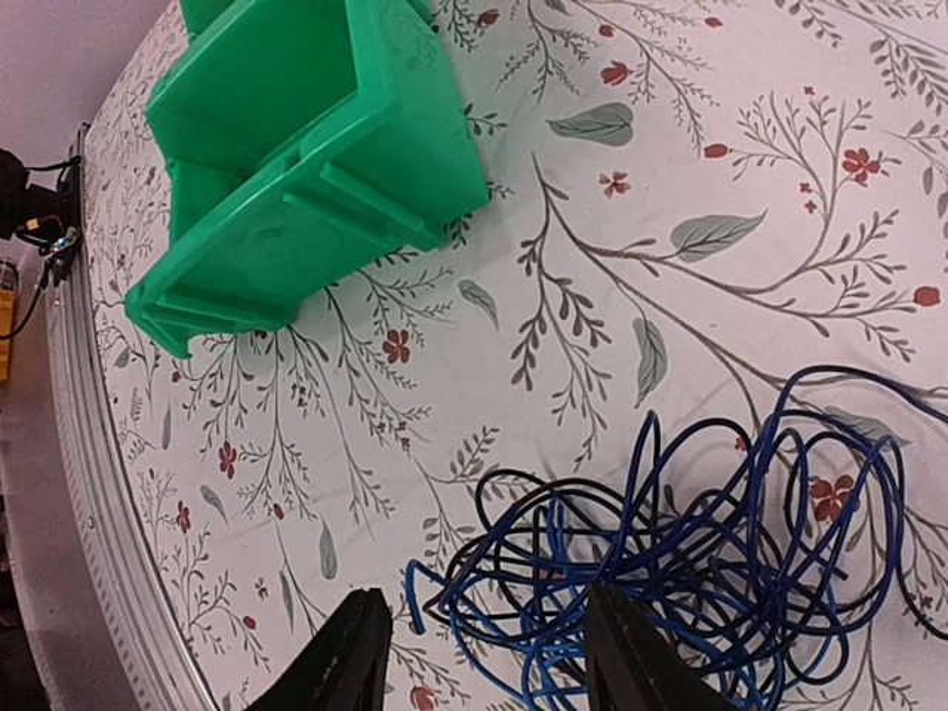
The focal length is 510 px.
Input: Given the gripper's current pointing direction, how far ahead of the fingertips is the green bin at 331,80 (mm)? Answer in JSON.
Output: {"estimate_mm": 187}
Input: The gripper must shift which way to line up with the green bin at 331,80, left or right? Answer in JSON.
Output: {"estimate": "left"}
